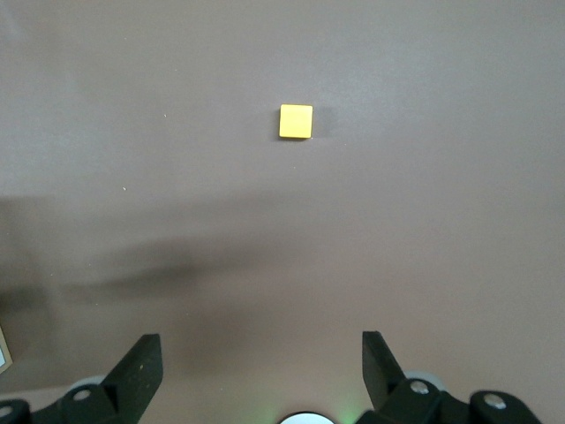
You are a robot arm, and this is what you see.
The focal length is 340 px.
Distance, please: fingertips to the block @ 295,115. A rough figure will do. 17 inches
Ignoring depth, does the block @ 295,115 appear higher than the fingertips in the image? yes
